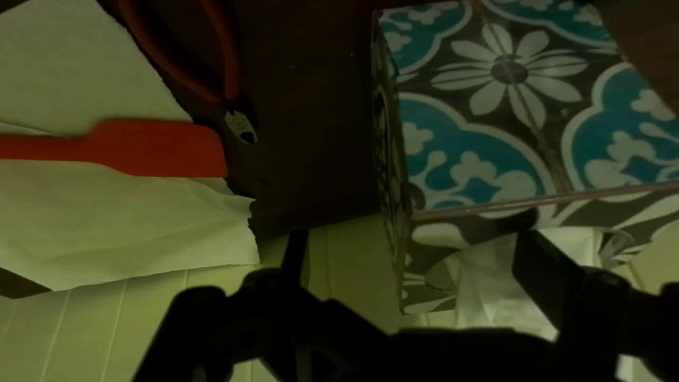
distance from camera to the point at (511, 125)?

14.9 cm

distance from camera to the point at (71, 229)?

33.0 cm

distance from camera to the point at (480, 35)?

18.0 cm

